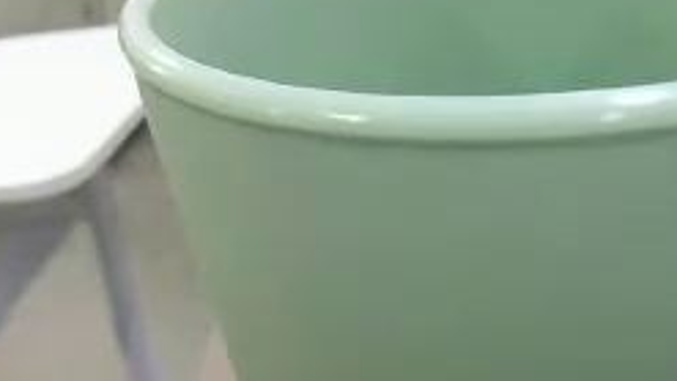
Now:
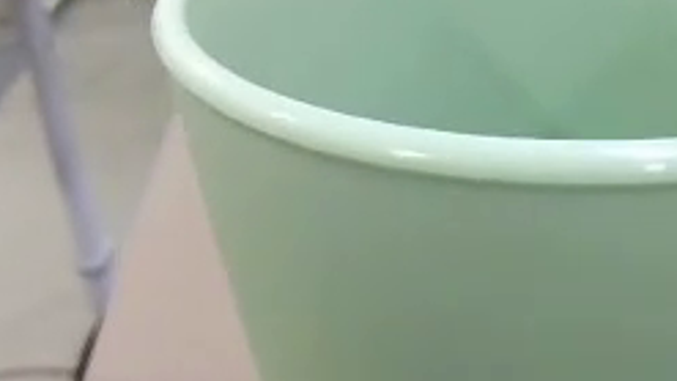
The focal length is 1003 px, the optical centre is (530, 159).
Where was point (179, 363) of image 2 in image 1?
out of view
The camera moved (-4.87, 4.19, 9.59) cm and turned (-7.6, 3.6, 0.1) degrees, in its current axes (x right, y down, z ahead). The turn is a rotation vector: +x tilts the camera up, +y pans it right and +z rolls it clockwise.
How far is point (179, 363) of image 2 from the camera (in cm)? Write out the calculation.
Match in image 1: out of view, so can't triangulate
Depth ≈ 28.4 cm
